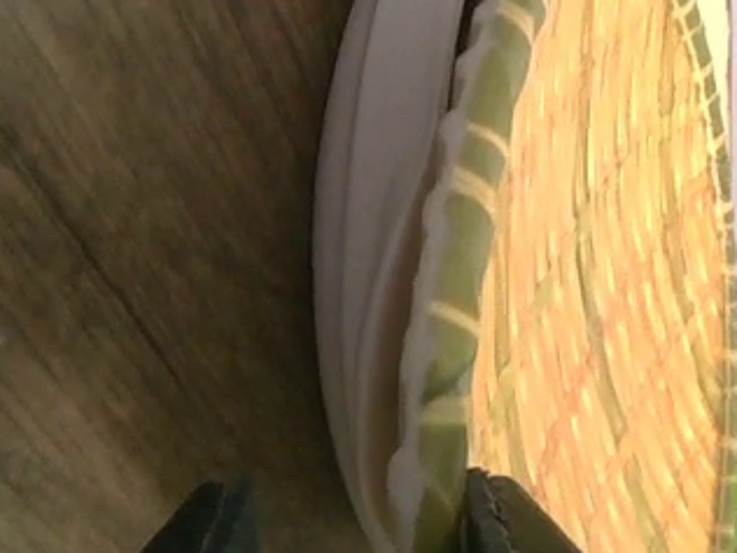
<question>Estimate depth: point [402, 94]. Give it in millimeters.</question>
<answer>139 millimeters</answer>
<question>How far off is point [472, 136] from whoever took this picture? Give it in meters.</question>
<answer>0.105 meters</answer>
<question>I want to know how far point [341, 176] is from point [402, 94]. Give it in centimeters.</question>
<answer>1.6 centimeters</answer>
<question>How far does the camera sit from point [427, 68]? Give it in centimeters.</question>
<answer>13.8 centimeters</answer>
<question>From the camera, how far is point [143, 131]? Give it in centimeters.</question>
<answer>12.1 centimeters</answer>
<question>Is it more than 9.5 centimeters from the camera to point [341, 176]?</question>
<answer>Yep</answer>
